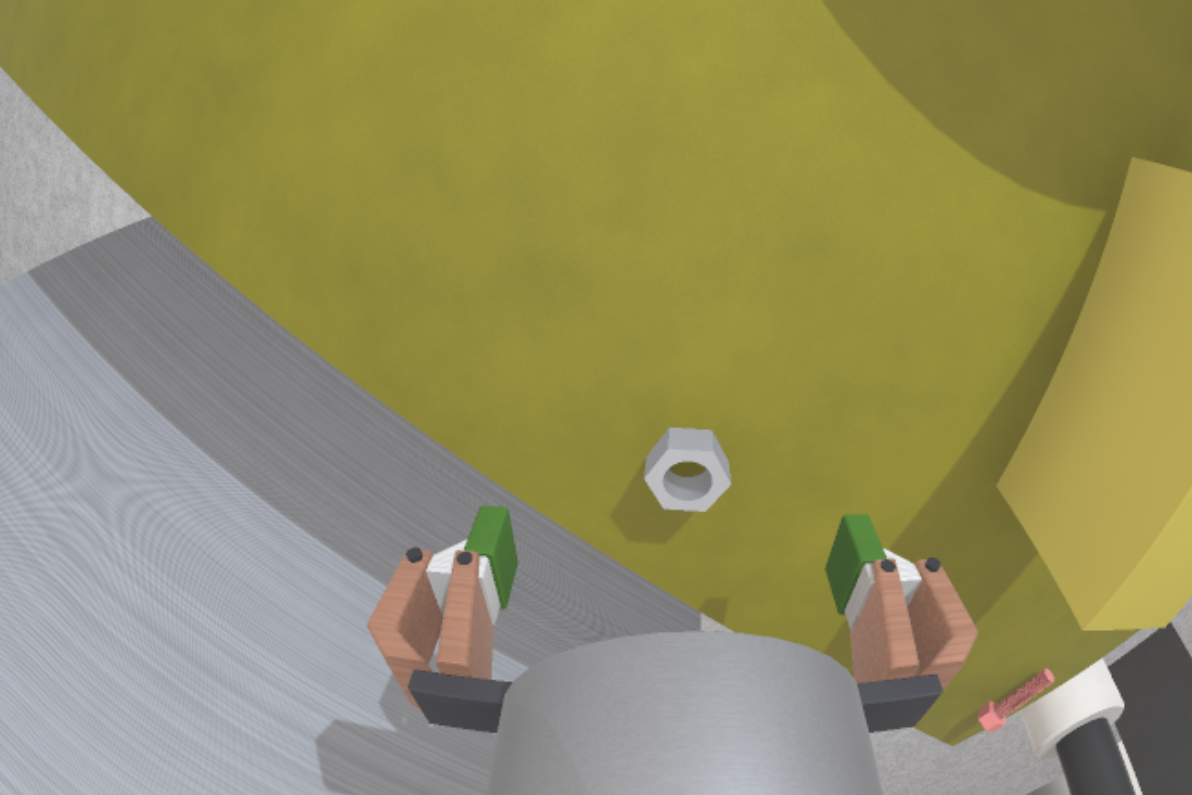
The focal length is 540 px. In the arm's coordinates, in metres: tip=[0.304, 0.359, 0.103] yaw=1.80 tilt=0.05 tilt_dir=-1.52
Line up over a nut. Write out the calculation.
Nut: pixel (688, 487)
Spot straight below the gripper: (678, 469)
Offset right in the image ≈ 0.003 m
Offset up in the image ≈ -0.003 m
Image right, in the arm's axes = (cos(yaw), sin(yaw)) = (cos(1.80), sin(1.80)) = (-0.227, 0.974)
Image up, in the arm's axes = (-sin(yaw), cos(yaw)) = (-0.974, -0.227)
Move = offset right × image right + offset up × image up = 0.003 × (-0.227, 0.974) + (-0.003) × (-0.974, -0.227) = (0.002, 0.004) m
Goal = tip + move = (0.304, 0.359) + (0.002, 0.004) = (0.306, 0.363) m
Distance to move = √(0.002² + 0.004²) = 0.004 m
Lined up already (within 0.02 m)? 0.004 < 0.02, so yes
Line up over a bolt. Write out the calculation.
Bolt: pixel (997, 711)
Spot straight below the gripper: (678, 469)
Offset right in the image ≈ 0.232 m
Offset up in the image ≈ -0.188 m
Image right, in the arm's axes = (cos(yaw), sin(yaw)) = (cos(1.80), sin(1.80)) = (-0.227, 0.974)
Image up, in the arm's axes = (-sin(yaw), cos(yaw)) = (-0.974, -0.227)
Move = offset right × image right + offset up × image up = 0.232 × (-0.227, 0.974) + (-0.188) × (-0.974, -0.227) = (0.130, 0.269) m
Goal = tip + move = (0.304, 0.359) + (0.130, 0.269) = (0.434, 0.628) m
Distance to move = √(0.130² + 0.269²) = 0.299 m
Lined up already (within 0.02 m)? 0.299 ≥ 0.02, so no
